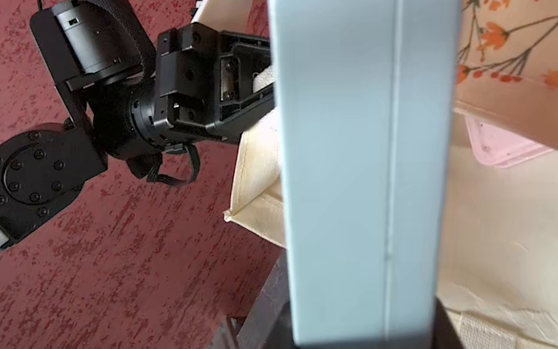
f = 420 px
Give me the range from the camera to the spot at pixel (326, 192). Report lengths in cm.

6.3 cm

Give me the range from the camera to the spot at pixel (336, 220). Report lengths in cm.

6.6 cm

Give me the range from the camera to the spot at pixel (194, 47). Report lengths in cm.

28.0 cm

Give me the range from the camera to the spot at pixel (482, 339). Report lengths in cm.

31.2 cm

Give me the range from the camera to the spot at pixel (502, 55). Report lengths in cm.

15.7 cm

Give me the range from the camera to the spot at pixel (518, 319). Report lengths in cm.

31.9 cm

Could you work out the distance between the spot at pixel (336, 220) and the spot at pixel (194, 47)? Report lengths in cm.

23.9 cm

